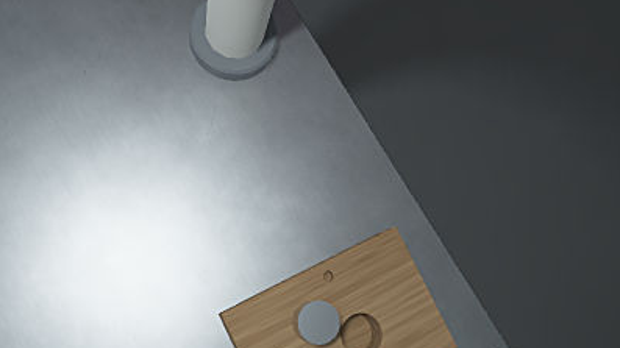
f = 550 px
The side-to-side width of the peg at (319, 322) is 3.7 centimetres.
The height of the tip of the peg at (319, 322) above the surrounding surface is 2.5 centimetres.
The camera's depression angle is 71 deg.
